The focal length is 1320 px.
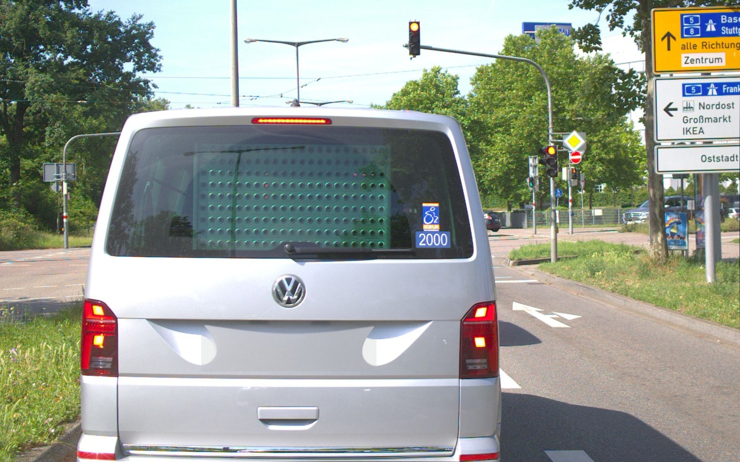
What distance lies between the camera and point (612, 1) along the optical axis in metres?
27.5

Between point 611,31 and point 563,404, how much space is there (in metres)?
18.3

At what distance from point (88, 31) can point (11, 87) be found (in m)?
5.79

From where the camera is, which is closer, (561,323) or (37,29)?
(561,323)

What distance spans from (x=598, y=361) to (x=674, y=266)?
46.1 ft

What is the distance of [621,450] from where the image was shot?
8.47m

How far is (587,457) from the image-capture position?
8147mm

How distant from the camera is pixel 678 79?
76.6 ft

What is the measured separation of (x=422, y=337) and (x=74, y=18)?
247 feet

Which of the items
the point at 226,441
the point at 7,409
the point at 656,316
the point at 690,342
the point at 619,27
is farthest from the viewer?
the point at 619,27

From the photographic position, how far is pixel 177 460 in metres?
5.41

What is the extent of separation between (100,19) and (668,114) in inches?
2404

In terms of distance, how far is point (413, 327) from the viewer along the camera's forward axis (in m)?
5.37

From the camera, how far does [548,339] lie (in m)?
15.7

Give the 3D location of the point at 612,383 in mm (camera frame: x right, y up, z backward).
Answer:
(2191, -1394, -11796)

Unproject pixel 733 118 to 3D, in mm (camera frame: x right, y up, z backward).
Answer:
(6441, 1891, -23239)

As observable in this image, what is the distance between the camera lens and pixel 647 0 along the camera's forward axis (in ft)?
88.5

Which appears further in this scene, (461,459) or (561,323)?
(561,323)

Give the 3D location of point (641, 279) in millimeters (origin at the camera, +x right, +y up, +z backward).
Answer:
(5208, -1003, -25055)

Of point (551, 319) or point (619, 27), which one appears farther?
point (619, 27)

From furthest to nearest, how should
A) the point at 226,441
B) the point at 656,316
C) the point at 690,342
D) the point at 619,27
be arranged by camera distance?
the point at 619,27
the point at 656,316
the point at 690,342
the point at 226,441

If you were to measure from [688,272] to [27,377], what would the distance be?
19.2m

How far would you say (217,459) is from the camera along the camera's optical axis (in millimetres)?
5389
